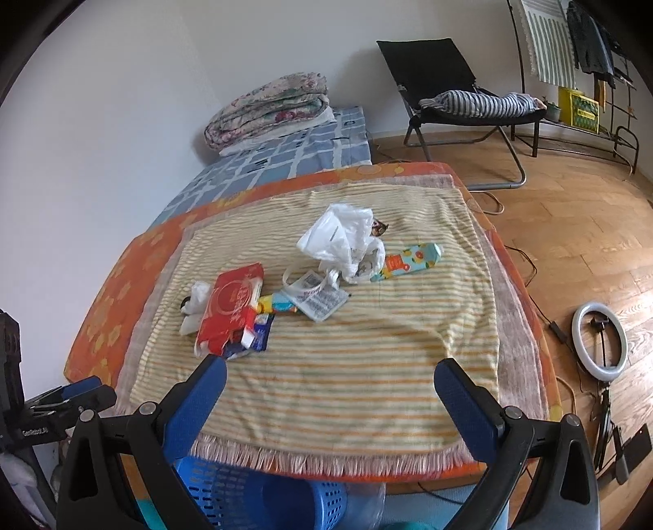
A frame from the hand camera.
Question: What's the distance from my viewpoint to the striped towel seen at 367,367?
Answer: 25.7 cm

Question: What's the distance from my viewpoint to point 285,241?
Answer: 43.3 cm

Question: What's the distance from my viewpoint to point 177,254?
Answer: 53.8 cm

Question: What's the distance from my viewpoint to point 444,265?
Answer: 31.8 cm

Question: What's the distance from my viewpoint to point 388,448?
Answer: 19.7 cm

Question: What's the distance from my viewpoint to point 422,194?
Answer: 43.9 cm

